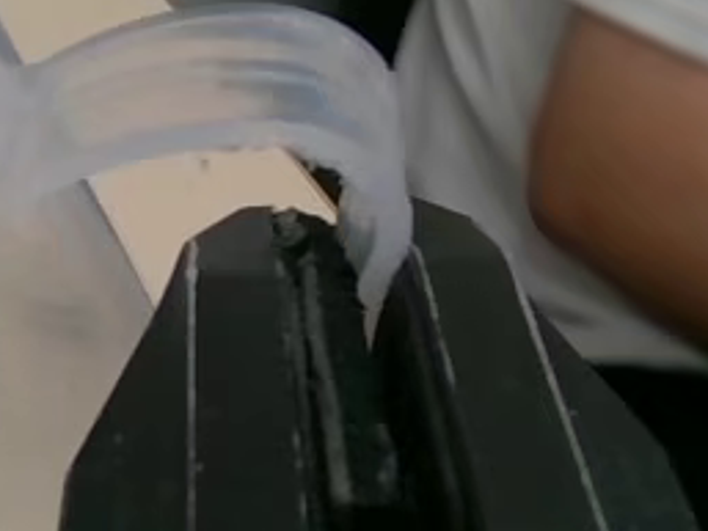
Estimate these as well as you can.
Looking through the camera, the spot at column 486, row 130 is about 63.1 cm away.
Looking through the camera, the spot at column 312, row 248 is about 7.8 cm away.
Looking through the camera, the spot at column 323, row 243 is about 7.9 cm away.
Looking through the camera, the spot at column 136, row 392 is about 6.3 cm away.
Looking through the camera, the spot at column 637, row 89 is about 53.6 cm away.
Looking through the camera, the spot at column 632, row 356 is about 59.6 cm away.
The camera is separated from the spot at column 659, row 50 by 53.1 cm.
